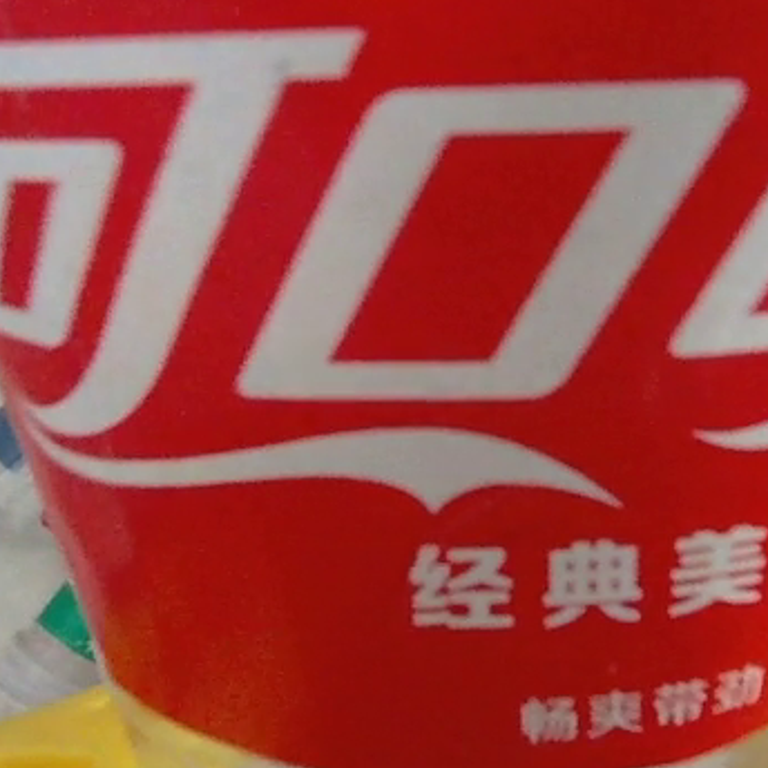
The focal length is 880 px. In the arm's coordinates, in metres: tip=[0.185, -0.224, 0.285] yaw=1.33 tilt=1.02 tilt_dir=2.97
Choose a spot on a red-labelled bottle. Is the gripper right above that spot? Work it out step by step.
Red-labelled bottle: at (454, 284)
Where the gripper would land: (492, 707)
Error right in the image ≈ 0.005 m (measured parallel to the ground, though from here the point appears left of the landing spot)
Error up in the image ≈ 0.008 m
Image right, in the arm's axes = (cos(yaw), sin(yaw)) = (cos(1.33), sin(1.33)) = (0.238, 0.971)
Image up, in the arm's axes = (-sin(yaw), cos(yaw)) = (-0.971, 0.238)
Move = error right · image right + error up · image up = 0.005 · (0.238, 0.971) + 0.008 · (-0.971, 0.238) = (-0.007, 0.007) m
New position = tip + move = (0.185, -0.224) + (-0.007, 0.007) = (0.178, -0.217) m
Distance to move = √((-0.007)² + 0.007²) = 0.010 m
Lined up (within 0.02 m)? 0.010 < 0.02, so yes
